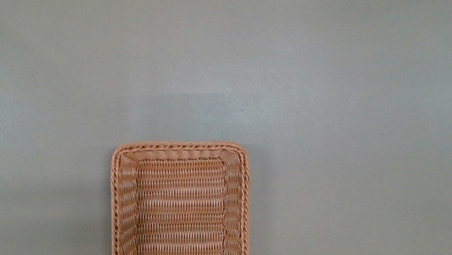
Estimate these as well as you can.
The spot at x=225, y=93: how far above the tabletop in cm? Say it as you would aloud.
Zero centimetres.
